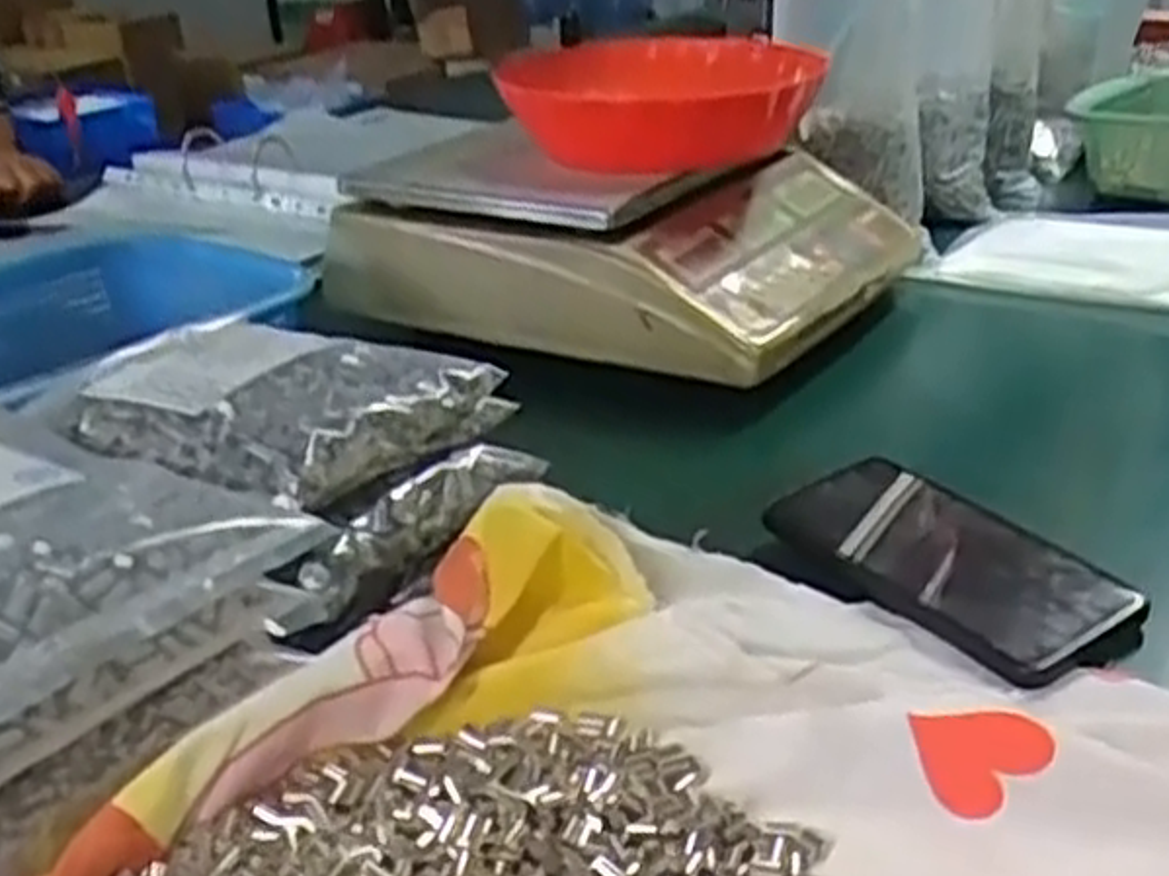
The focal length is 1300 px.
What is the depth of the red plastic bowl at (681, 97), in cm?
81.6
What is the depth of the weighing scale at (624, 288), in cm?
88.9
